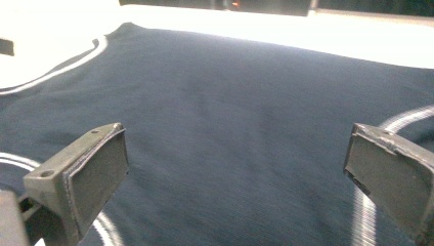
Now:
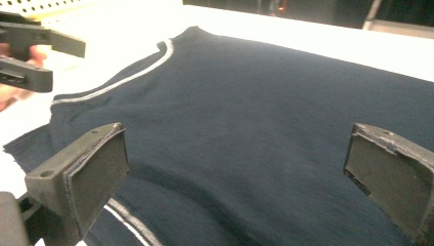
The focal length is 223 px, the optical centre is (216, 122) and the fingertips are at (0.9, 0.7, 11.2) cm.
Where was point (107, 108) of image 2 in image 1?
[40, 97]
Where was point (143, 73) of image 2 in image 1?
[75, 66]
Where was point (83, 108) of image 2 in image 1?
[13, 99]
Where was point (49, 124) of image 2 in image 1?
out of view
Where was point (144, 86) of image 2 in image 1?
[79, 77]
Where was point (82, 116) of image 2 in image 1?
[13, 106]
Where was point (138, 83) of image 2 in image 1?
[71, 75]
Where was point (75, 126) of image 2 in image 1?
[6, 115]
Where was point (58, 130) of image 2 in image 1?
out of view
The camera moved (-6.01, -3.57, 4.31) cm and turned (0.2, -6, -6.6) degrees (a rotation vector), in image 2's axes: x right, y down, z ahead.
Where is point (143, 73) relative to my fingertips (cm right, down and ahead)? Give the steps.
Match in image 1: (75, 66)
Lens distortion: small
With the camera's turn undone = (75, 66) rotated by (-0.2, 6, 6.6) degrees = (113, 56)
Parallax in x = 113 - 143 = -30 px
Pixels from centre = 113 - 216 = -103 px
Depth = (focal length * move right - pixels from centre * move ahead) / parallax = (223 * (-6.01) - (-103) * 4.31) / (-30) = (-1340.23 - (-443.93)) / (-30) = -896.3 / (-30) = 29.9 cm
Right of the camera = (x - centre x) * depth / focal length = (143 - 216) * 29.9 / 223 = -9.8 cm
Down from the camera = (y - centre y) * depth / focal length = (73 - 122) * 29.9 / 223 = -6.6 cm
From the fingertips = (right, down, depth) - fingertips = (-9.8, -6.6, 29.9) - (0.9, 0.7, 11.2) = (-10.7, -7.3, 18.7) cm
Would the fingertips close on that exact spot? no
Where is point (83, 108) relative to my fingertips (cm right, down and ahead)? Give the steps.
Match in image 1: (13, 99)
Lens distortion: small
With the camera's turn undone = (13, 99) rotated by (-0.2, 6, 6.6) degrees = (56, 82)
Parallax in x = 56 - 83 = -27 px
Pixels from centre = 56 - 216 = -160 px
Depth = (focal length * move right - pixels from centre * move ahead) / parallax = (223 * (-6.01) - (-160) * 4.31) / (-27) = (-1340.23 - (-689.6)) / (-27) = -650.63 / (-27) = 24.1 cm
Right of the camera ~ -14.5 cm
Down from the camera ~ -1.6 cm
From the fingertips = (right, down, depth) - fingertips = (-14.5, -1.6, 24.1) - (0.9, 0.7, 11.2) = (-15.4, -2.3, 12.9) cm
Would the fingertips close on that exact spot? no
